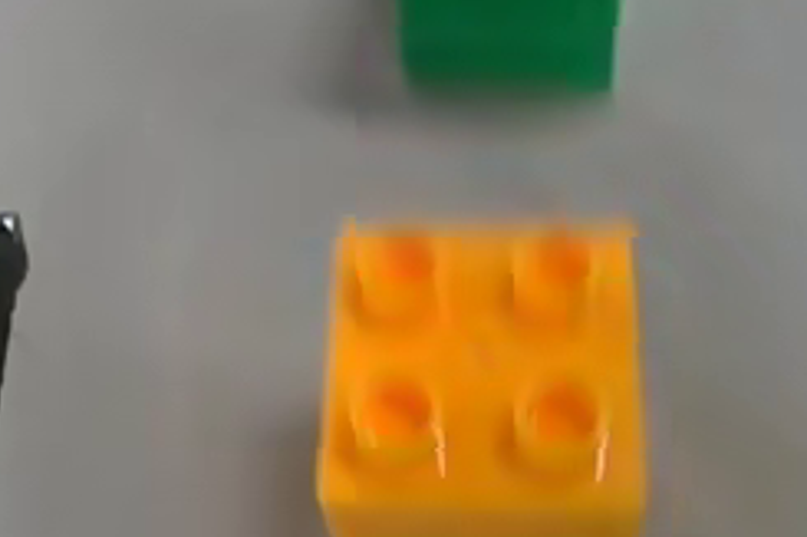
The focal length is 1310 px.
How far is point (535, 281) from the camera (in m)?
0.125
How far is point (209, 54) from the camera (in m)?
0.199
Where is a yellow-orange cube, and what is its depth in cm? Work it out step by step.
Location: (482, 466)
Opposite edges: (324, 424), (643, 424)
Size in the image = 643 − 324 = 319 px
Physical size ≈ 3.0 cm
Depth = focal length × physical size / size in the image = 1310 × 3.0 / 319 = 12.3 cm
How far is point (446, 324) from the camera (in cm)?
12.6
